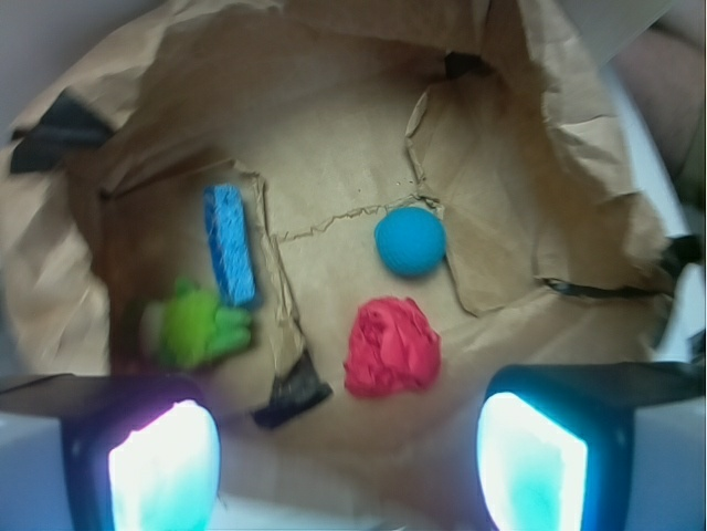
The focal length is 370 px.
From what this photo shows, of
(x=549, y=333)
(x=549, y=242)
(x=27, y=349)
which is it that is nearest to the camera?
(x=27, y=349)

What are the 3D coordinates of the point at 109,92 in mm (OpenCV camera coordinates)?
(-87, -69, 134)

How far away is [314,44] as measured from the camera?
0.684ft

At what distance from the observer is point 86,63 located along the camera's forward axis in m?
0.14

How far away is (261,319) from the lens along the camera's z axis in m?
0.22

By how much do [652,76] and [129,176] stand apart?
0.52 m

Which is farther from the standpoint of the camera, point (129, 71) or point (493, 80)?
point (493, 80)

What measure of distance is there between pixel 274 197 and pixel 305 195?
20mm

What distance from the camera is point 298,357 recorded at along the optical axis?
215 millimetres

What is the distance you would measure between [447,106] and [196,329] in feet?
0.68

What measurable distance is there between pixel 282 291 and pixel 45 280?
4.80 inches

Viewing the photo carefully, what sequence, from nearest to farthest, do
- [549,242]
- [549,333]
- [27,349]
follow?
[27,349] < [549,333] < [549,242]

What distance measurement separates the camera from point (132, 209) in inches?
8.92

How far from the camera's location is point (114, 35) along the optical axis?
0.469ft

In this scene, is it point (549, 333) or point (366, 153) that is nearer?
point (549, 333)

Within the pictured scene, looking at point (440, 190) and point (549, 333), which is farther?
point (440, 190)

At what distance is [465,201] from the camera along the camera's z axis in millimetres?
234

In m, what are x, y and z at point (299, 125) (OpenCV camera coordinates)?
(-0.023, -0.094, 0.234)

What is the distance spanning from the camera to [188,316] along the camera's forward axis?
0.20 m

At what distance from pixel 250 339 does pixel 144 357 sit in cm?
6.1

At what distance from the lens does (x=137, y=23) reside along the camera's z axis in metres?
0.14

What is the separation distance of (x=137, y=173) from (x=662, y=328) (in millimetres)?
269

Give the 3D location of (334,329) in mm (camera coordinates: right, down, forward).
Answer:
(-1, 36, 226)
